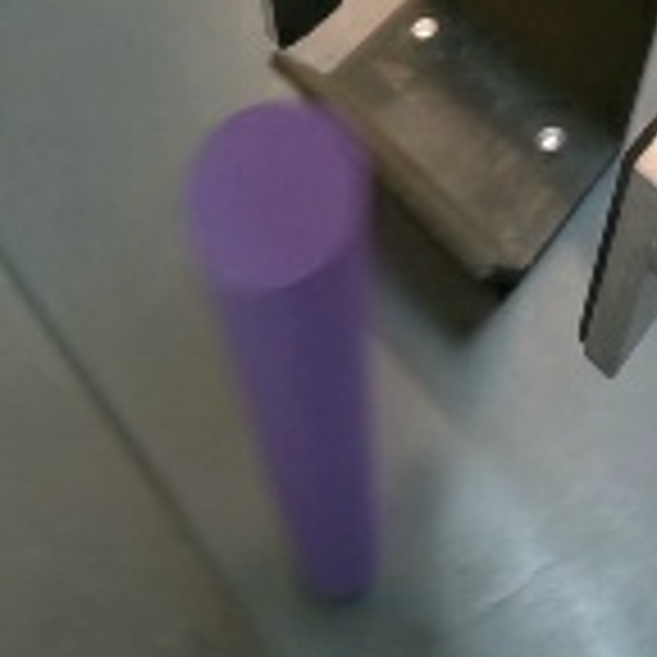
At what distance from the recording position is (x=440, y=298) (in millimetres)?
291

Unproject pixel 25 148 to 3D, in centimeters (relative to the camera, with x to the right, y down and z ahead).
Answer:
(-13.9, -6.3, 34.3)

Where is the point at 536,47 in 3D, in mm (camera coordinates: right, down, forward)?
(95, -97, 315)

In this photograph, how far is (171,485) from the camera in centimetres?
27.2

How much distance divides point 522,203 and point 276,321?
195 mm

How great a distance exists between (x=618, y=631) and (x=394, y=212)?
0.506 ft

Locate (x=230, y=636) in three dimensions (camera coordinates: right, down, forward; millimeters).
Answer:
(-30, 73, 233)

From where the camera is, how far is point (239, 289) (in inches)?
4.89

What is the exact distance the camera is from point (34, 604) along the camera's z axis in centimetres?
21.0

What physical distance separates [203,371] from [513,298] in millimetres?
127

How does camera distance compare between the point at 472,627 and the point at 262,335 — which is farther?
the point at 472,627

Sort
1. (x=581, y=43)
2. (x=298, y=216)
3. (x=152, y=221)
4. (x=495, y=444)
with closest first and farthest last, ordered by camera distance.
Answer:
1. (x=298, y=216)
2. (x=495, y=444)
3. (x=581, y=43)
4. (x=152, y=221)

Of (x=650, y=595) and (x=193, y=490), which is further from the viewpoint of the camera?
(x=193, y=490)

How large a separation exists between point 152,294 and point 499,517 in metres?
0.156

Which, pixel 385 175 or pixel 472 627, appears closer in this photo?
pixel 472 627

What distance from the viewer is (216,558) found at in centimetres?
26.0

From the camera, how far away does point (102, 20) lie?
0.372m

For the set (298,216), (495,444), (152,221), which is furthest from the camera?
(152,221)

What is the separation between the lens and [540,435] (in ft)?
0.867

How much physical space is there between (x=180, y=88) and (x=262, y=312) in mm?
244

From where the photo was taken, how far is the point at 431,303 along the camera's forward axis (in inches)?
11.44

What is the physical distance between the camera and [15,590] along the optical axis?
0.690 feet

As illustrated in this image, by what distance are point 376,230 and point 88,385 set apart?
0.409 ft
